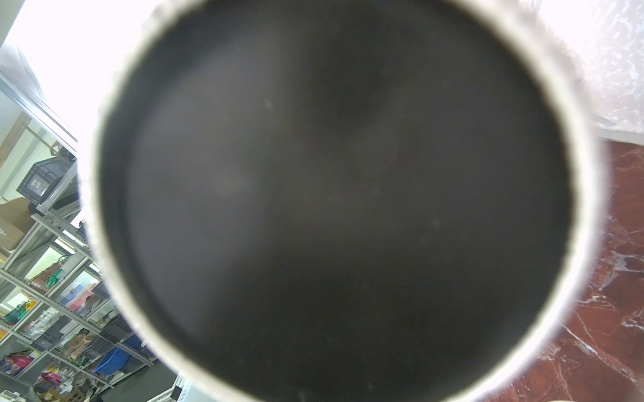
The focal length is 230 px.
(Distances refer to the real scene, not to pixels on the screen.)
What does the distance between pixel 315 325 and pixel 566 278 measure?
1.93 inches

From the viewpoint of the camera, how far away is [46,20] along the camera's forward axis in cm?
52.5

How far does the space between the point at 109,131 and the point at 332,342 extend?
6.8cm

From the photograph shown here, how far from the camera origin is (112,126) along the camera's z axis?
52 millimetres

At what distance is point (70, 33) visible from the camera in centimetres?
53.6

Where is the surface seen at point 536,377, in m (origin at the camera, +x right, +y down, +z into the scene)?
(0.267, 0.196, 0.270)

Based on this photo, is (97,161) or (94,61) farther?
(94,61)

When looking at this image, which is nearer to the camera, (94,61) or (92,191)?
(92,191)

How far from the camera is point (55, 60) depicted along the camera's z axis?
1.836 ft

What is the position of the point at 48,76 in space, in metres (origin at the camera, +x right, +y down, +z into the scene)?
(-0.671, -0.301, 0.574)

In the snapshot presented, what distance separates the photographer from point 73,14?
1.708 ft

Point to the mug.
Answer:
[331,208]

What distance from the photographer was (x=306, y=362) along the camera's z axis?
7.1 cm

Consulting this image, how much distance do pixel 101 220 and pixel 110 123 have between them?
2.2 centimetres

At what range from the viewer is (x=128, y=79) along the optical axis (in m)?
0.049

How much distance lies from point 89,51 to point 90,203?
2.559 ft

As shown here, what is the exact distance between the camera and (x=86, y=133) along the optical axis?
2.06 inches
